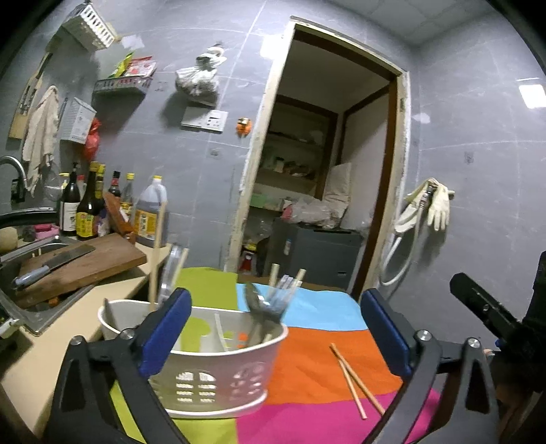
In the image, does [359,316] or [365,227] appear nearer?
[359,316]

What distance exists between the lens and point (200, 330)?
21.3 cm

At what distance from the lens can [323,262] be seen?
1304mm

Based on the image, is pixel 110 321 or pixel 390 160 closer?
pixel 110 321

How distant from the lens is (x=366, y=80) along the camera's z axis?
1.422 metres

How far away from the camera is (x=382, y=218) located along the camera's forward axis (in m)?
0.979

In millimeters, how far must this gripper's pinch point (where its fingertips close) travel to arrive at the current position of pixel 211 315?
125

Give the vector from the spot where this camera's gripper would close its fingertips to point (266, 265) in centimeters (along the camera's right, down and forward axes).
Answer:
(-6.9, 25.9, 159.6)

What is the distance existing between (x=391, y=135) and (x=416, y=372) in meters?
1.224

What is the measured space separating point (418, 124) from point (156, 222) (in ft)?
4.461

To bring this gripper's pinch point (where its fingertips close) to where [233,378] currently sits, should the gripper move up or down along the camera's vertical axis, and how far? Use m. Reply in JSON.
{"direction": "down", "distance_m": 0.105}

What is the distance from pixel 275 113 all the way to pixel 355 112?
0.835 metres

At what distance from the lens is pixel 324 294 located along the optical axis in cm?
55.8

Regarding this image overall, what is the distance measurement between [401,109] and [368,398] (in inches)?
49.86

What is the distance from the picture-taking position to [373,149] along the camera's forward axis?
4.509ft

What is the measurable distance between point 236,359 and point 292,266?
3.661 ft

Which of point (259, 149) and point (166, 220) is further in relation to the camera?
point (259, 149)

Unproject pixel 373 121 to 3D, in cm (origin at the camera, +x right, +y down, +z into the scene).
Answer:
(79.8, -87.5, 138.1)

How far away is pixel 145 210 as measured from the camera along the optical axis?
632 mm

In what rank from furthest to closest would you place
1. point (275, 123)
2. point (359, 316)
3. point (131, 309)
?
point (275, 123)
point (359, 316)
point (131, 309)

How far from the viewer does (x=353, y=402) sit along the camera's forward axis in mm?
213

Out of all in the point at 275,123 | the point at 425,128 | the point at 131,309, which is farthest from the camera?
the point at 275,123

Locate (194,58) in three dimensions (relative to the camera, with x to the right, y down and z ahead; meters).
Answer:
(-0.343, -0.739, 0.626)

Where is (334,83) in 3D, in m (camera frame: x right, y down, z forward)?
(0.603, -1.478, 1.668)

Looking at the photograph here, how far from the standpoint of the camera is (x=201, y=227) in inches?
30.46

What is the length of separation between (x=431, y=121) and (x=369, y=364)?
1.179 meters

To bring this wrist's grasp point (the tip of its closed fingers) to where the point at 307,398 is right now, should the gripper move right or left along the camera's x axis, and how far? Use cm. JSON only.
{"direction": "right", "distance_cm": 4.7}
